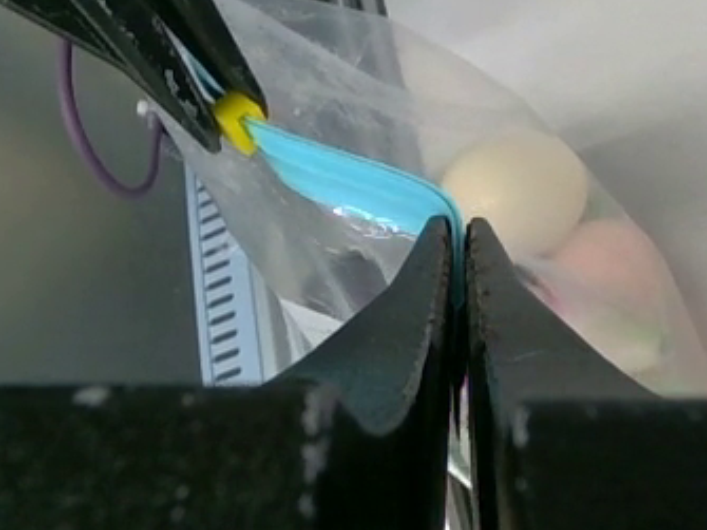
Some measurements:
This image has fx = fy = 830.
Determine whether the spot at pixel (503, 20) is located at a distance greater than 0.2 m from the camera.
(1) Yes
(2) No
(1) Yes
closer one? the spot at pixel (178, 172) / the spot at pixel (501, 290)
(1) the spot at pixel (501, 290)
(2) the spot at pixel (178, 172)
(1) the spot at pixel (501, 290)
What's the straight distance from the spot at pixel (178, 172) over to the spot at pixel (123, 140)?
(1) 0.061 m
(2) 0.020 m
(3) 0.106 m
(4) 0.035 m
(1) 0.061 m
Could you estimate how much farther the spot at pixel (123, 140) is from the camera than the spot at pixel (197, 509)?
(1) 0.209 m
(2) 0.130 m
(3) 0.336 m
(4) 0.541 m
(4) 0.541 m
